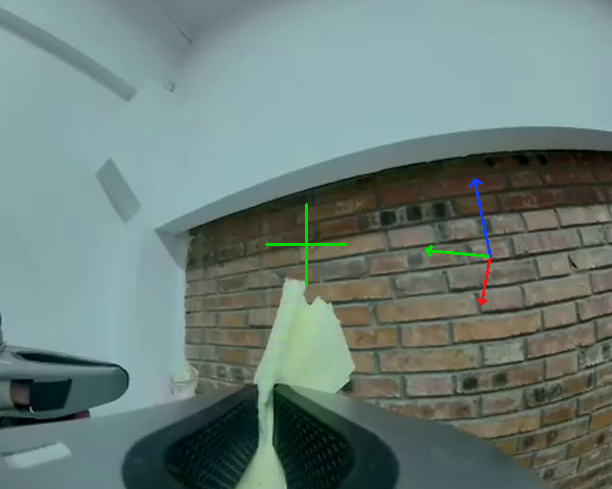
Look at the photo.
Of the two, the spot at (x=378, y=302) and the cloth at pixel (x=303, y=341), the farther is the spot at (x=378, y=302).
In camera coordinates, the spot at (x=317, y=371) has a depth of 11.1cm.
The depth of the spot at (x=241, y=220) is 72.9cm.
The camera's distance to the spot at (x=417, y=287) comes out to 49.0cm.
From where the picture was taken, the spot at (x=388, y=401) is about 41.8cm away.
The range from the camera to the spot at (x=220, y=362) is 58.6cm.
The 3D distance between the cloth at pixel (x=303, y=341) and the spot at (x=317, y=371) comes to 2.1cm.
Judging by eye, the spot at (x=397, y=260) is 52.6cm from the camera.
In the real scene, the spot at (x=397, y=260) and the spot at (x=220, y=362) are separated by 60.7cm, point to point.
